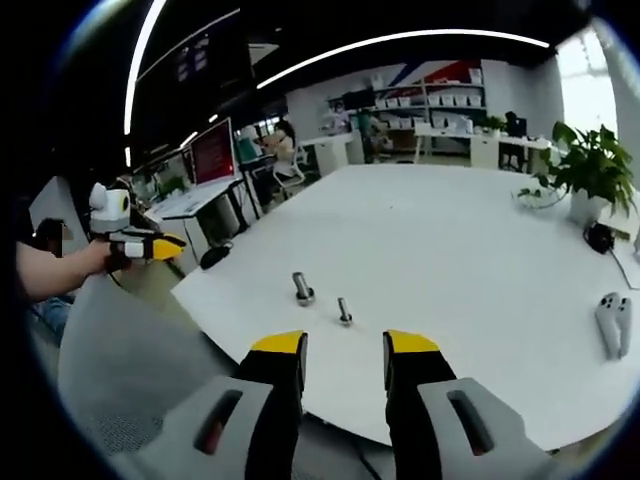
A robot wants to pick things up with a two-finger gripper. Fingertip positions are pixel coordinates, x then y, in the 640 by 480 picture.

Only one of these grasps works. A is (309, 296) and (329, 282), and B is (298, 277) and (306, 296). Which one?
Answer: B

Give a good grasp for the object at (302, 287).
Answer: [[291, 292], [310, 279]]

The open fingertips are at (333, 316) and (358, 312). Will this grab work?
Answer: Yes

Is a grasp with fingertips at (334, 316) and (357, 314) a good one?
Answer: Yes

